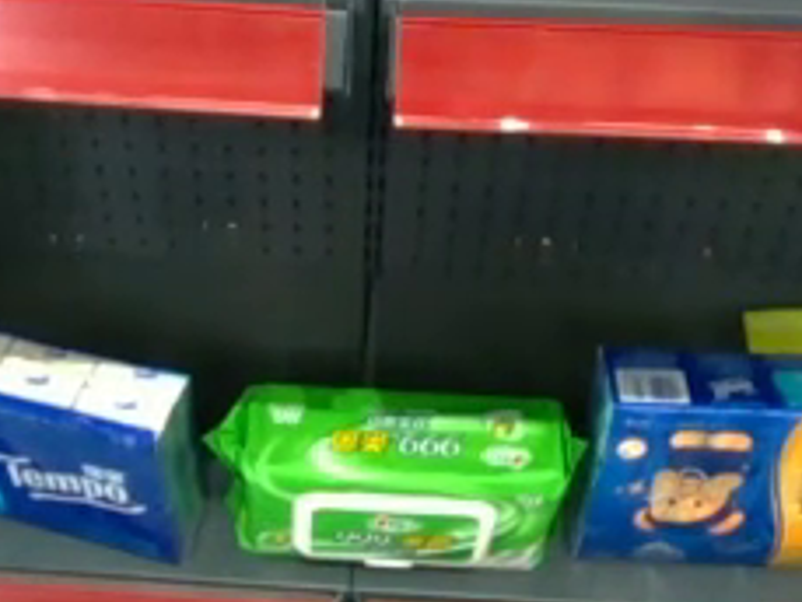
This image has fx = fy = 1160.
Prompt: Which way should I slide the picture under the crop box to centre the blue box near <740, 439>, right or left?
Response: left

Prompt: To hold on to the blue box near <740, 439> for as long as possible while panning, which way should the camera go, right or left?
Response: right

